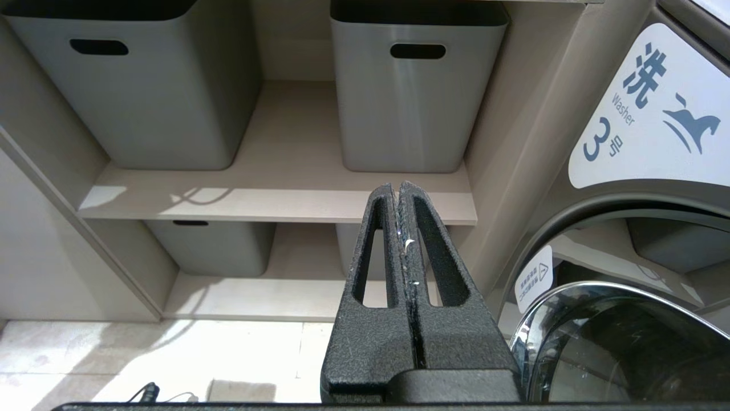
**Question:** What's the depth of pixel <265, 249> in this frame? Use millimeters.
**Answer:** Its depth is about 1004 mm.

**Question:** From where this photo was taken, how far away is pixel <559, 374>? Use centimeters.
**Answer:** Estimated at 44.1 cm.

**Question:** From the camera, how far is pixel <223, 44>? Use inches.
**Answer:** Maybe 25.5 in.

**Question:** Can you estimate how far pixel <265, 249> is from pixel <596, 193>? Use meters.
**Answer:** That's roughly 0.844 m.

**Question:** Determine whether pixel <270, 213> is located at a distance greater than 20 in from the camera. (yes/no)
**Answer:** yes

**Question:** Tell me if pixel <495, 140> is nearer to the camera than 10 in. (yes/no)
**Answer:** no

